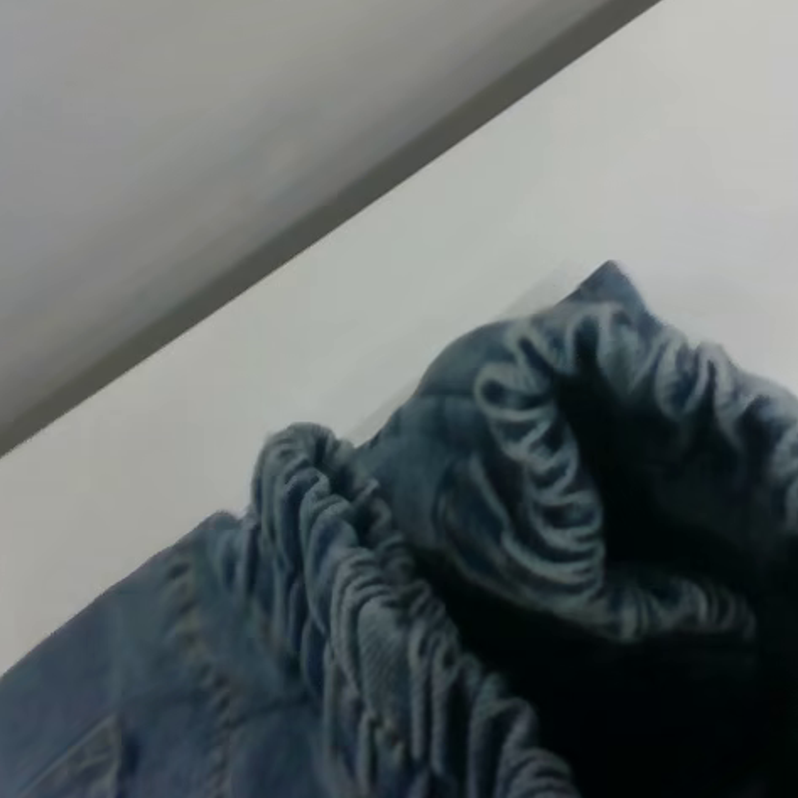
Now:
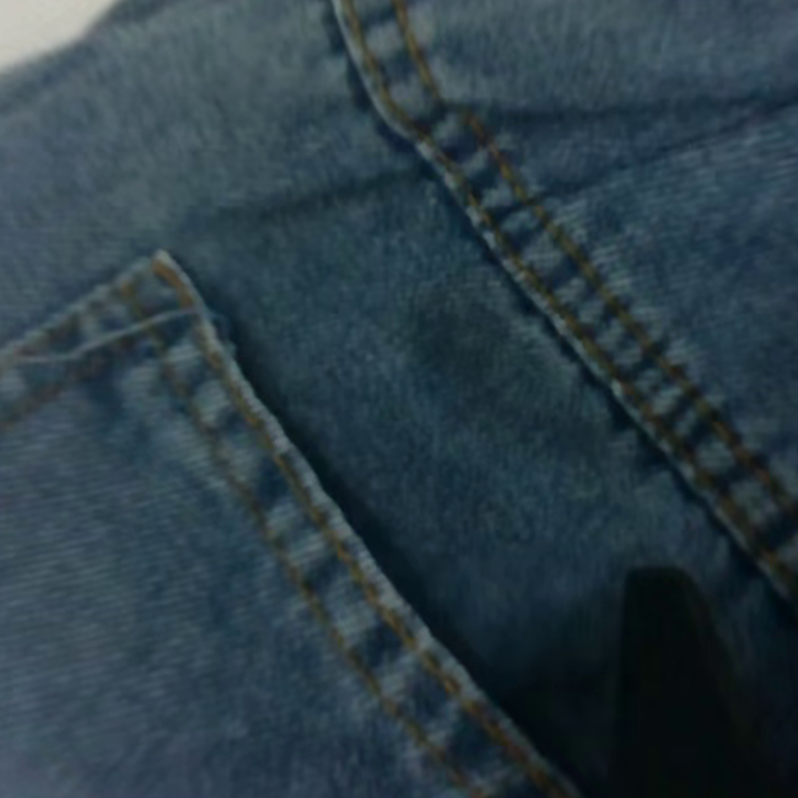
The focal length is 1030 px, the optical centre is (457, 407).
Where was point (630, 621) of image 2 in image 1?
on the gripper
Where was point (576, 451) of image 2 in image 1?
out of view
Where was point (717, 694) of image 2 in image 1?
on the gripper
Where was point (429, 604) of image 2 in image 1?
out of view
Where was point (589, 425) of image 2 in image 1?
out of view
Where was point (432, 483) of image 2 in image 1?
out of view
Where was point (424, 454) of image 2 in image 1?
out of view
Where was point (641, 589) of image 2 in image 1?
on the gripper
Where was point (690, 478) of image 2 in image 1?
out of view
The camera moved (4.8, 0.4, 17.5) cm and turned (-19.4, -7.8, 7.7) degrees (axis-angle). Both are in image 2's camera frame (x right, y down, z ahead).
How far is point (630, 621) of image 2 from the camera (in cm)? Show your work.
Same point in image 1: it moves with the camera, so can't triangulate
Depth by eye ≈ 11.1 cm
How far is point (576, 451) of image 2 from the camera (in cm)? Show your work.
Same point in image 1: out of view, so can't triangulate
Depth by eye ≈ 13.4 cm
